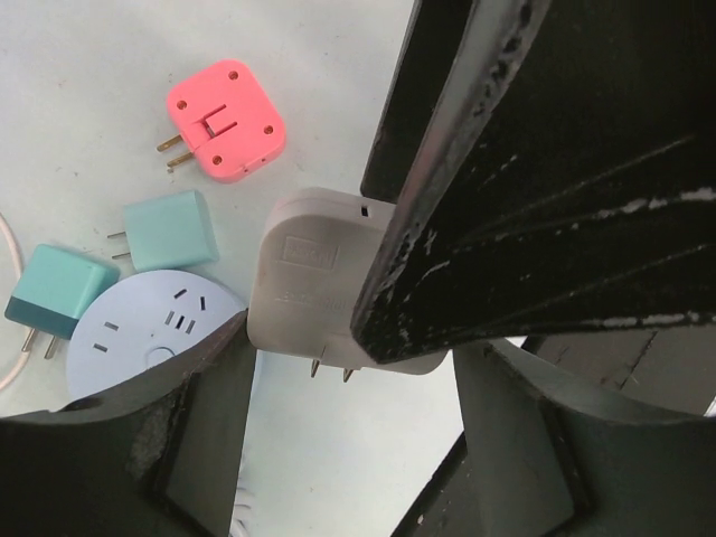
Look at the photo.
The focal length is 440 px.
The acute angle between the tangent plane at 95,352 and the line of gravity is 86°.
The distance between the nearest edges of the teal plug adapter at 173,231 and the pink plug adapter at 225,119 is 1.3 cm.
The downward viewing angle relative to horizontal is 84°.
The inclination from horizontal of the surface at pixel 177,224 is 1°.
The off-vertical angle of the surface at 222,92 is 89°.
